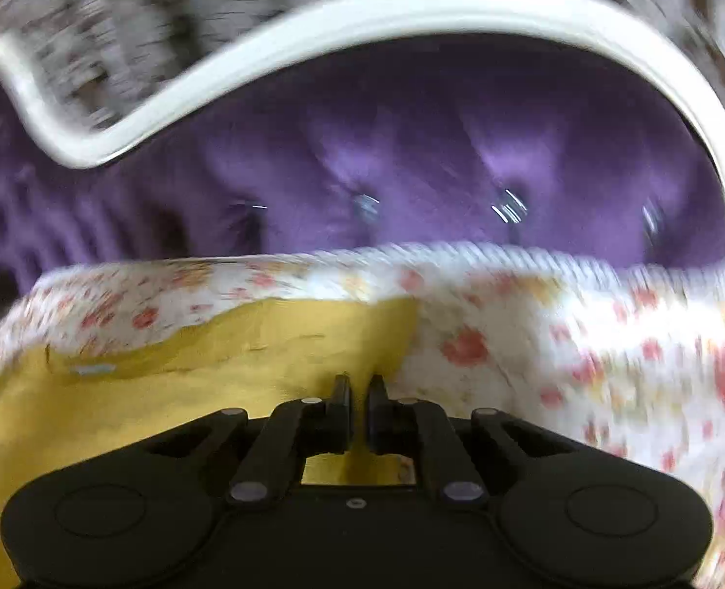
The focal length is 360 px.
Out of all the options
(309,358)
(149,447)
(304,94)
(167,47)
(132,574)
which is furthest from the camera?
(167,47)

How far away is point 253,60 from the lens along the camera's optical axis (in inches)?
9.27

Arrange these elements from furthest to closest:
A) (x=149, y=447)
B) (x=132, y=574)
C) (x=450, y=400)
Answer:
1. (x=450, y=400)
2. (x=149, y=447)
3. (x=132, y=574)

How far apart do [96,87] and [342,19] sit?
369 millimetres

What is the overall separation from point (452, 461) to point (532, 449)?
2.3cm

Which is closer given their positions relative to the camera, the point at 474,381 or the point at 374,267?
the point at 474,381

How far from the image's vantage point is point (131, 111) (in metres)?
0.370

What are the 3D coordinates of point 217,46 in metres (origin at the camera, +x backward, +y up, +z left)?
(-0.255, 0.226, 0.131)

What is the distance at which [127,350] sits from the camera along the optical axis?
0.235 m

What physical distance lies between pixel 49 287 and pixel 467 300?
0.525 m

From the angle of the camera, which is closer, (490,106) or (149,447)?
(149,447)

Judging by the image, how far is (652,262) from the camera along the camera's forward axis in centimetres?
18.9

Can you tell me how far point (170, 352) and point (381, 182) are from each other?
180 millimetres

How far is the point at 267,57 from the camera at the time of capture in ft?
0.757

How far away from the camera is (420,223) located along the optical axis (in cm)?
23.3

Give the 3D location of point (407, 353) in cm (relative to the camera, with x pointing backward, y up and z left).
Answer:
(-17.6, -2.9, -2.2)

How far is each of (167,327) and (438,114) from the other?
0.242 metres

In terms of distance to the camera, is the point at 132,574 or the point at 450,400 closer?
the point at 132,574

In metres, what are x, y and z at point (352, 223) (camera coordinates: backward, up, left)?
(-0.251, 0.050, 0.007)

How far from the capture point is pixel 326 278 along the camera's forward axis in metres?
0.231

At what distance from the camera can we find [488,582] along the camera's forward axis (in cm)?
3.5

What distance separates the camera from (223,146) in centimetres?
25.6

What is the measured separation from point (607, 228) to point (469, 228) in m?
0.092
